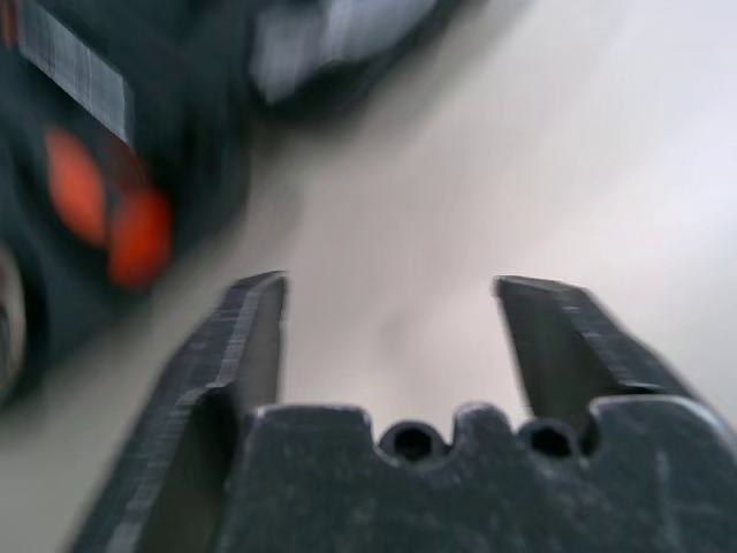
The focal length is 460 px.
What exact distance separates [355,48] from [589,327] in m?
0.135

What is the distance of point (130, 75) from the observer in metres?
0.164

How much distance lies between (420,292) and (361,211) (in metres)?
0.038

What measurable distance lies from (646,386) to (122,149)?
0.544 ft

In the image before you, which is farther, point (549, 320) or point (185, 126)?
point (185, 126)

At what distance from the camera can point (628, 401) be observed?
59mm

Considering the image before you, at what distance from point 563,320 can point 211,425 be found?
2.27 inches

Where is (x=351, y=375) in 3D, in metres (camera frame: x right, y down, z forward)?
(-0.004, 0.033, 0.148)

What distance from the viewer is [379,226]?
16.9 cm

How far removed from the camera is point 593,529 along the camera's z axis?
45mm

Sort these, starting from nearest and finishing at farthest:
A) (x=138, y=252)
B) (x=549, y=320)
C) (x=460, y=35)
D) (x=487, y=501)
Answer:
1. (x=487, y=501)
2. (x=549, y=320)
3. (x=138, y=252)
4. (x=460, y=35)

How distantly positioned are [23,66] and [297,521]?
197 millimetres

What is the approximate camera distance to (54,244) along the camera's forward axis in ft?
0.506

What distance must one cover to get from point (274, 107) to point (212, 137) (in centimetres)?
2.5

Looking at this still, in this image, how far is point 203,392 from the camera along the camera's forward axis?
0.201ft

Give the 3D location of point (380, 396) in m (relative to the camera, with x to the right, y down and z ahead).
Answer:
(0.006, 0.039, 0.146)

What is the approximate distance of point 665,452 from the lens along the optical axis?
0.173 ft

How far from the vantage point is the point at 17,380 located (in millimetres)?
160

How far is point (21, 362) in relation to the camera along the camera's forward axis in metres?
0.159

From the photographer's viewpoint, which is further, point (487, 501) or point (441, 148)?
point (441, 148)

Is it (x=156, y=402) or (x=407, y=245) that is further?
(x=407, y=245)

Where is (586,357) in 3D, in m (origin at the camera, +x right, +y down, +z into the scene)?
(0.034, 0.013, 0.069)

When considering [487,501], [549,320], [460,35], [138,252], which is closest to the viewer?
[487,501]
